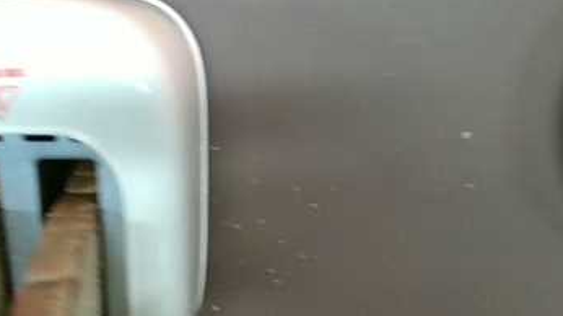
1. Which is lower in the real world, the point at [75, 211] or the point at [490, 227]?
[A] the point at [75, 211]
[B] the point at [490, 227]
[B] the point at [490, 227]
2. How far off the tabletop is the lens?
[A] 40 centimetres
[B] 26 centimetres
[A] 40 centimetres
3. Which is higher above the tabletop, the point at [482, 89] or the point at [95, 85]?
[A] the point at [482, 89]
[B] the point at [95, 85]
[B] the point at [95, 85]
